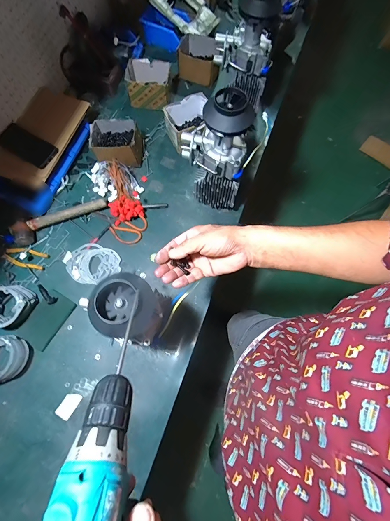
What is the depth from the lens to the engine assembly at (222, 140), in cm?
66.5
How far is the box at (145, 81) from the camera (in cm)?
91.0
